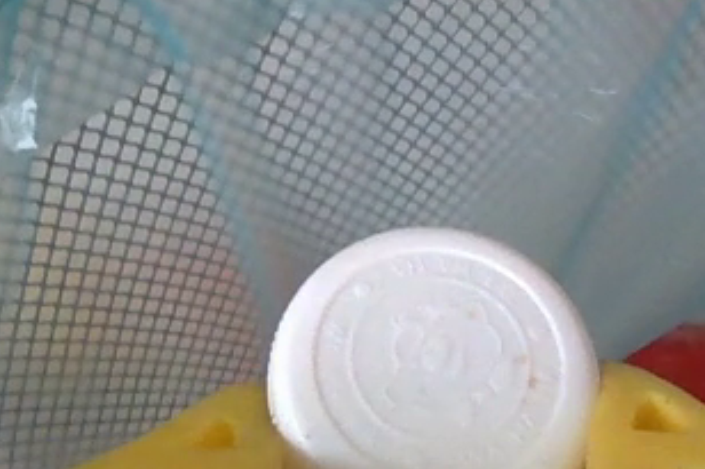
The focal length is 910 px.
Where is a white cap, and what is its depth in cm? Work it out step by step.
Location: (436, 378)
Edge pixels: (271, 416), (589, 416)
Size in the image = 589 - 271 = 318 px
Actual size ~ 2.8 cm
Depth = focal length * actual size / size in the image = 910 * 2.8 / 318 = 8.0 cm
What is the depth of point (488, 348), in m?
0.08
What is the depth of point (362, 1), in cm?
12.1
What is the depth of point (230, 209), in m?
0.13
